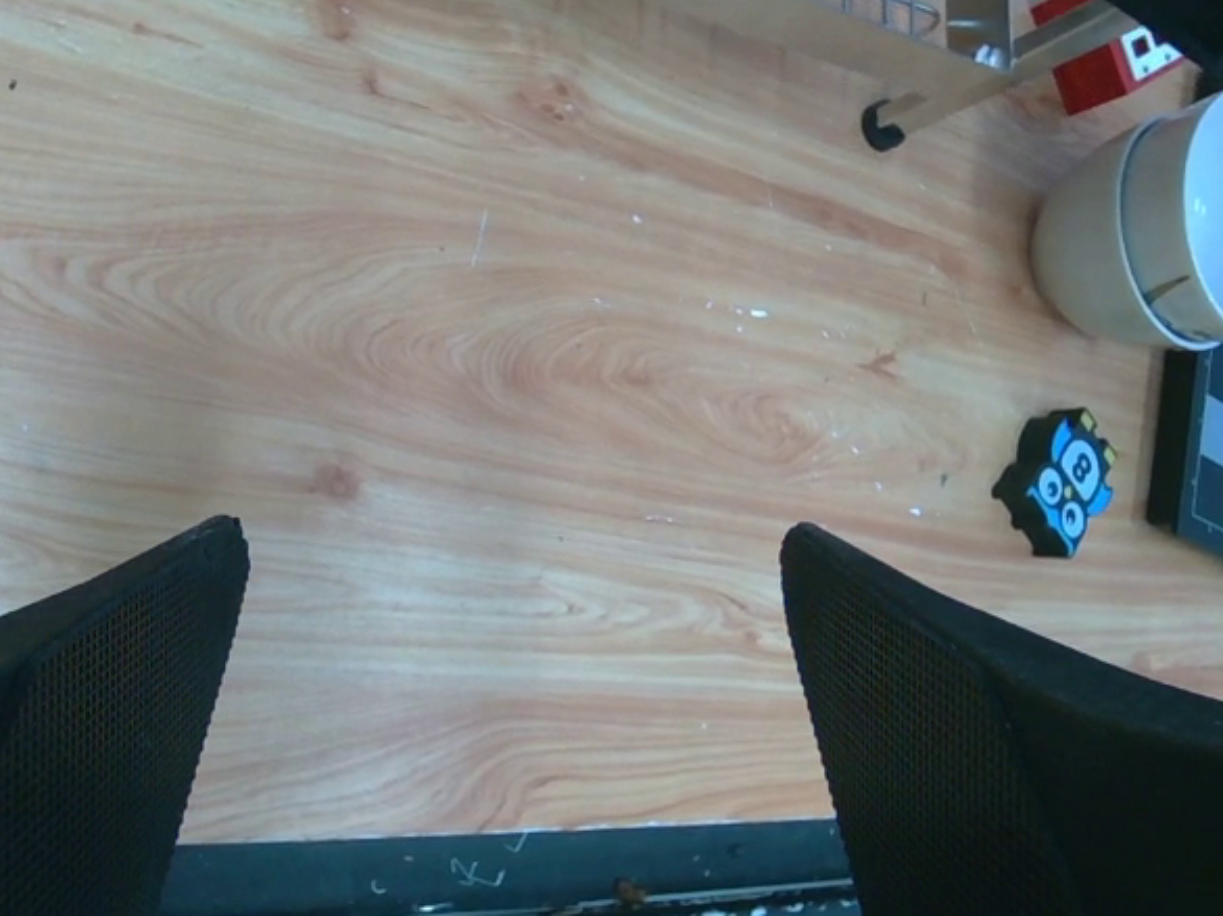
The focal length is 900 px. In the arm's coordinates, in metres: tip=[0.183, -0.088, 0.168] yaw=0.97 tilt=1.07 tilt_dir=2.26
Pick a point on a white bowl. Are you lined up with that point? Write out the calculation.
White bowl: at (1084, 274)
Spot straight below the gripper: (292, 537)
Gap right in the picture ≈ 0.366 m
Gap up in the picture ≈ 0.133 m
Picture right, in the arm's axes = (cos(yaw), sin(yaw)) = (cos(0.97), sin(0.97)) = (0.565, 0.825)
Picture up, in the arm's axes = (-sin(yaw), cos(yaw)) = (-0.825, 0.565)
Move = gap right · picture right + gap up · picture up = 0.366 · (0.565, 0.825) + 0.133 · (-0.825, 0.565) = (0.097, 0.377) m
Goal = tip + move = (0.183, -0.088) + (0.097, 0.377) = (0.280, 0.289) m
Length of the move = √(0.097² + 0.377²) = 0.389 m
Lined up (within 0.02 m)? 0.389 ≥ 0.02, so no
